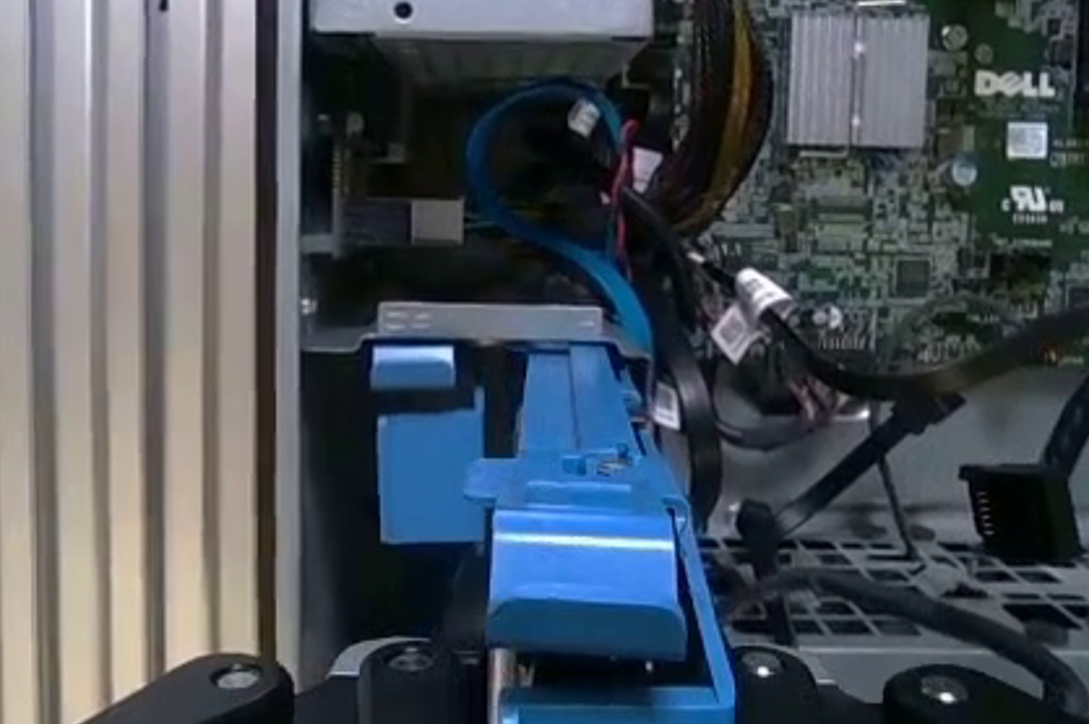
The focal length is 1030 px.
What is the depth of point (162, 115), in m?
0.35
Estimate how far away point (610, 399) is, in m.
0.18
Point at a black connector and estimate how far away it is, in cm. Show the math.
Position in the image: (1019, 501)
Edges: (1021, 464), (1021, 563)
Size in the image = 563 - 464 = 99 px
True size ~ 1.5 cm
Depth = focal length * true size / size in the image = 1030 * 1.5 / 99 = 15.6 cm
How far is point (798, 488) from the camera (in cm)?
34.9
